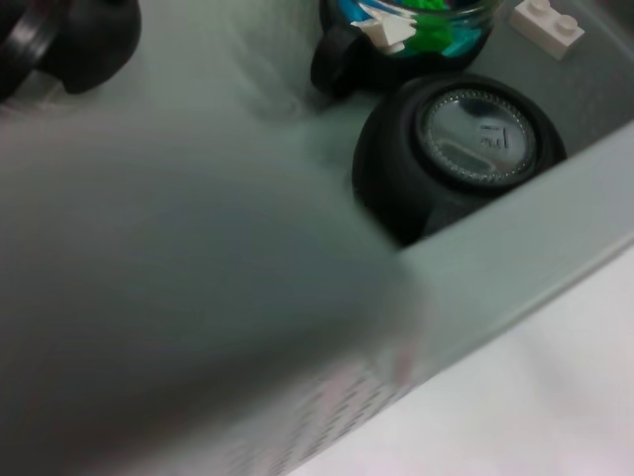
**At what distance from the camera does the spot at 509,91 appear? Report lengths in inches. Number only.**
8

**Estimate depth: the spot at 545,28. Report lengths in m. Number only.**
0.28

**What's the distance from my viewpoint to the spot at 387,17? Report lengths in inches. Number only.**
9

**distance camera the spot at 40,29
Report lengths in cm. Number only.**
18

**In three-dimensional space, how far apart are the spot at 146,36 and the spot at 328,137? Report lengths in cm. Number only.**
9

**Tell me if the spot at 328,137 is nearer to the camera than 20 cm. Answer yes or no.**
No

